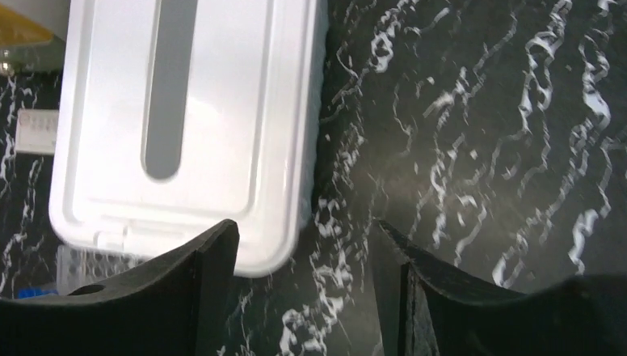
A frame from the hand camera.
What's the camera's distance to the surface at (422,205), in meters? 0.367 m.
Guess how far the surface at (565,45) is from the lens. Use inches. 13.6 in.
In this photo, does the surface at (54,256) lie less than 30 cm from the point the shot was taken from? Nope.
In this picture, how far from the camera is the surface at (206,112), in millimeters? 258 mm.
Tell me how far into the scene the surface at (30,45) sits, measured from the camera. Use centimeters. 39.3 cm.
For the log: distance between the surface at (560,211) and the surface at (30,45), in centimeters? 58.7 cm.
